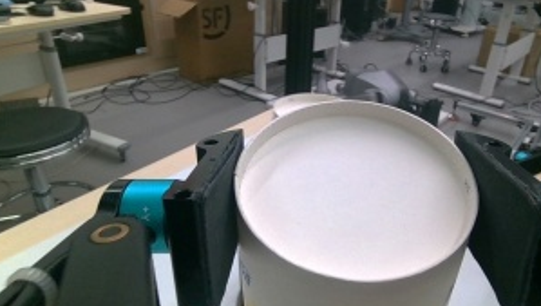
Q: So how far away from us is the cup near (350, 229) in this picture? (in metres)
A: About 0.080 m.
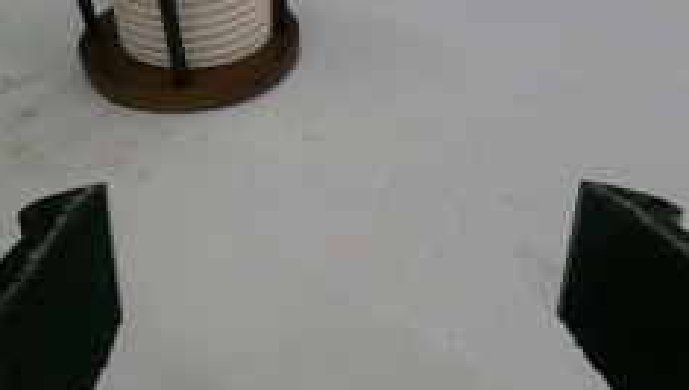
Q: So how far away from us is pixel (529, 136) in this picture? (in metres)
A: About 0.275 m.
